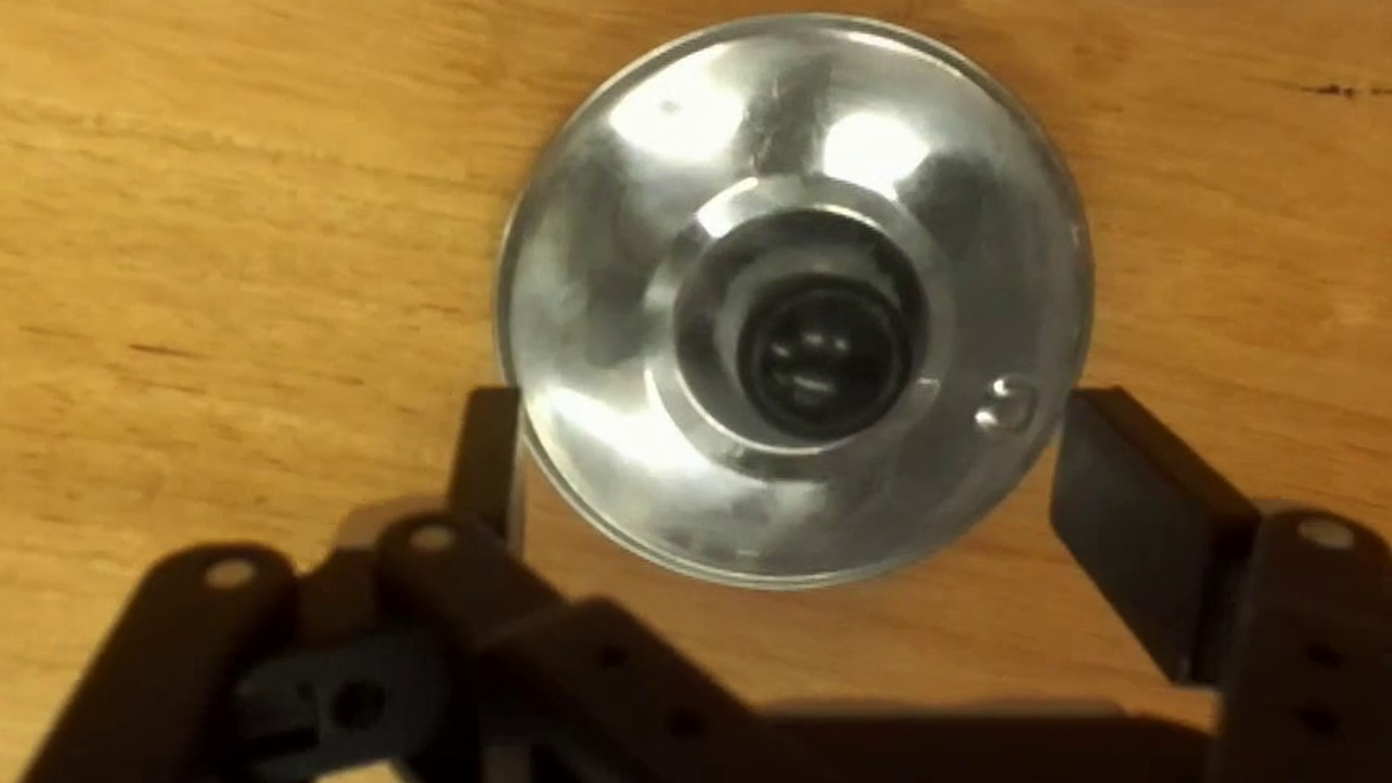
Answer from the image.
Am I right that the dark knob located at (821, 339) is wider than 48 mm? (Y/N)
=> N
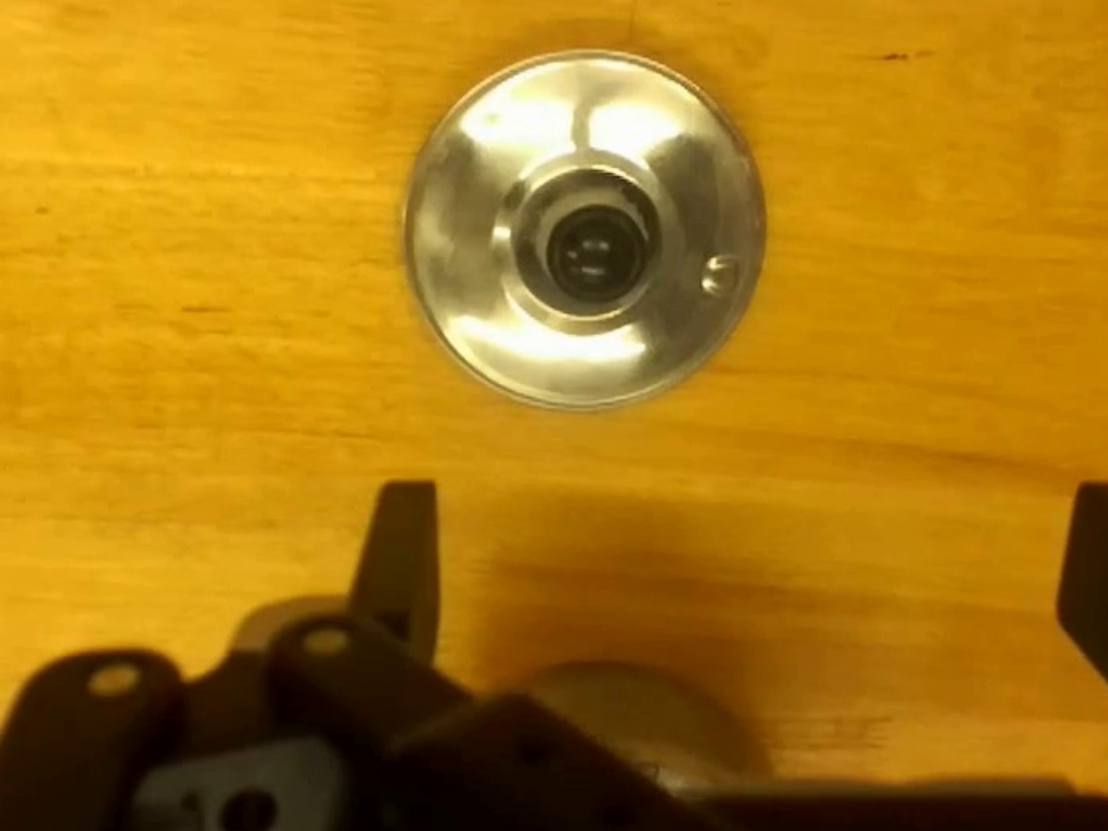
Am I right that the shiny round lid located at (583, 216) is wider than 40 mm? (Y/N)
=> Y
